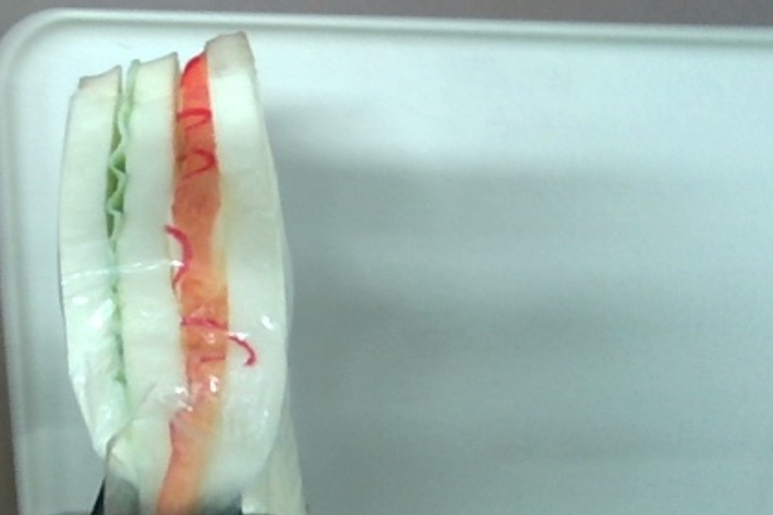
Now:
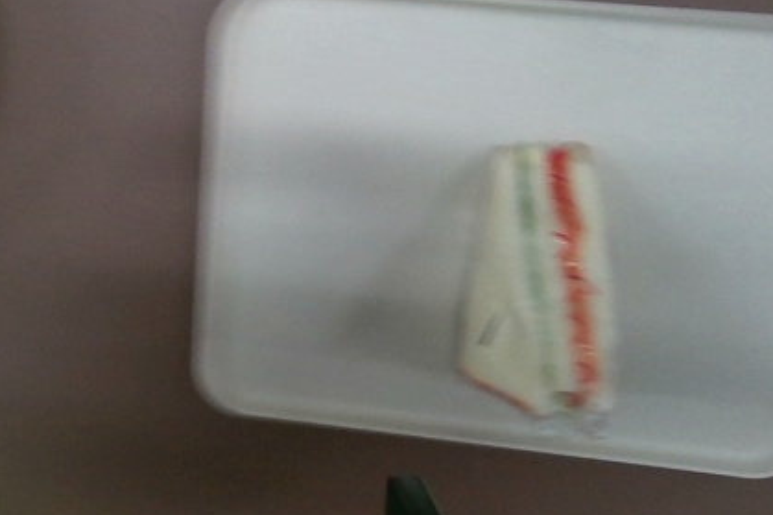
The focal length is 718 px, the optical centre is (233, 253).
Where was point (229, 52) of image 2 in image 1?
[17, 107]
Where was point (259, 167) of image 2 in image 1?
hidden
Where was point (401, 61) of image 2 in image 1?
hidden
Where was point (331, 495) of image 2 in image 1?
out of view
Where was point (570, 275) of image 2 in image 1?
moved
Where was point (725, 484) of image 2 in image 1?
out of view
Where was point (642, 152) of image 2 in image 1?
[561, 207]
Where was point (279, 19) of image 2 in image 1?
[77, 61]
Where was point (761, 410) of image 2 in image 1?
out of view
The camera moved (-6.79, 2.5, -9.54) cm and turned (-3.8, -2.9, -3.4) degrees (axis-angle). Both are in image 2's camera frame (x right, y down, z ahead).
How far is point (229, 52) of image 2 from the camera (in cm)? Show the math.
In image 1: (17, 107)
Lens distortion: small
With the camera's turn undone = (17, 107) rotated by (3.8, 2.9, 3.4) degrees = (63, 47)
Shift in x = 63 - 229 = -166 px
Pixels from centre = 63 - 233 = -170 px
Depth = (focal length · move right - pixels from centre · move ahead) / shift = (718 · (-6.79) - (-170) · (-9.54)) / (-166) = (-4875.22 - 1621.8) / (-166) = -6497.02 / (-166) = 39.1 cm
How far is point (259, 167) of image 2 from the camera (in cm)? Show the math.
In image 1: hidden, so can't triangulate
Estimated depth ≈ 41.1 cm
